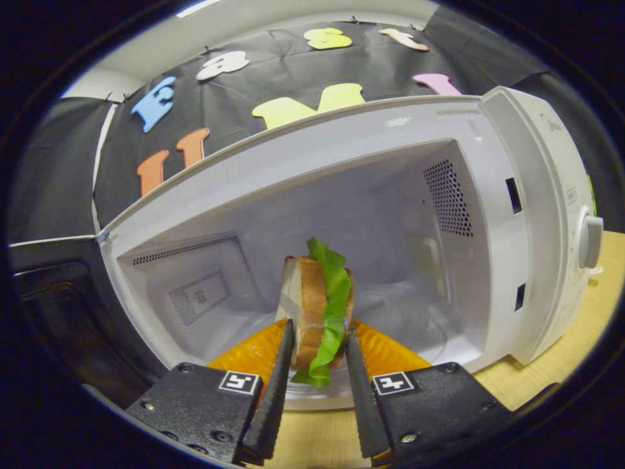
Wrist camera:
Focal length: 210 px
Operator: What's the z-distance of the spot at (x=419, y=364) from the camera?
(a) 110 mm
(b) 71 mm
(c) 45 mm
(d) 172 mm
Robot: b
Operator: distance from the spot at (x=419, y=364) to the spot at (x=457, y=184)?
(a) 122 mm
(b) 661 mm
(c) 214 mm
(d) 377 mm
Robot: a
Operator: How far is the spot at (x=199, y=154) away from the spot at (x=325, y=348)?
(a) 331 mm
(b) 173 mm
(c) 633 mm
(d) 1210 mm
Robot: c
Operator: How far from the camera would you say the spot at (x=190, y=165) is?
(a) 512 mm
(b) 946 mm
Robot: a
